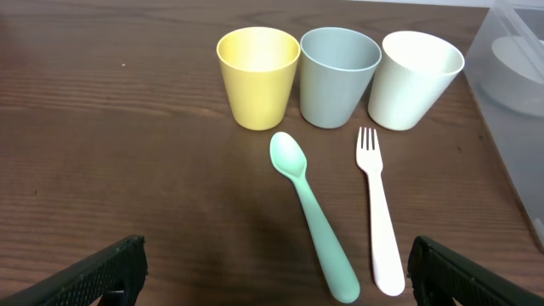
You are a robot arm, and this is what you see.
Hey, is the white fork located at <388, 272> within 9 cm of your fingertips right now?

No

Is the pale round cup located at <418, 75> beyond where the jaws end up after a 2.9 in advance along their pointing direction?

Yes

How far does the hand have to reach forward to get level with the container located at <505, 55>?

8.9 in

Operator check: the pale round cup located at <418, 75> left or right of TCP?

Right

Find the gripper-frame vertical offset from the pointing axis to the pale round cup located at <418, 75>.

1.1 in up

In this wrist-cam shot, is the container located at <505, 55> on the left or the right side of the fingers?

Right

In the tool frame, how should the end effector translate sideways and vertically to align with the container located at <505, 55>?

9.4 in right, then 1.5 in up

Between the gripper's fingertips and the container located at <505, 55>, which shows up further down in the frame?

The gripper's fingertips

